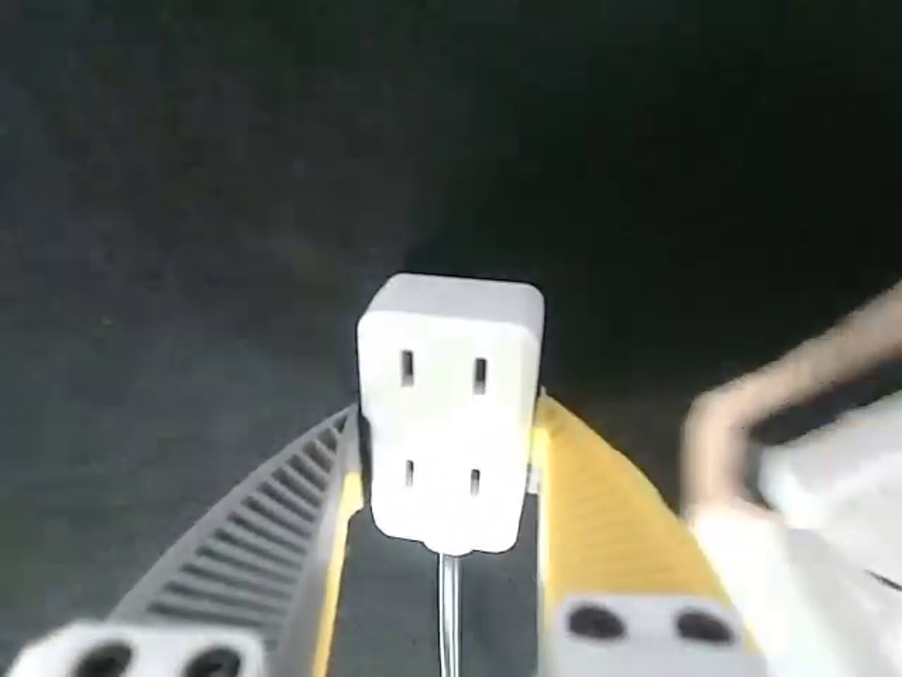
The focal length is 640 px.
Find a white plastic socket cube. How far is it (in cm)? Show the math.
Position in the image: (448, 346)
Edges: (360, 407), (532, 423)
Apparent size = sqrt((532 - 360)**2 + (423 - 407)**2) = 173 px
Actual size ~ 3.3 cm
Depth = focal length * actual size / apparent size = 640 * 3.3 / 173 = 12.2 cm
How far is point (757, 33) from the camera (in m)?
0.12
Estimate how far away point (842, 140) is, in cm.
11.8
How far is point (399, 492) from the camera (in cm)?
13.2
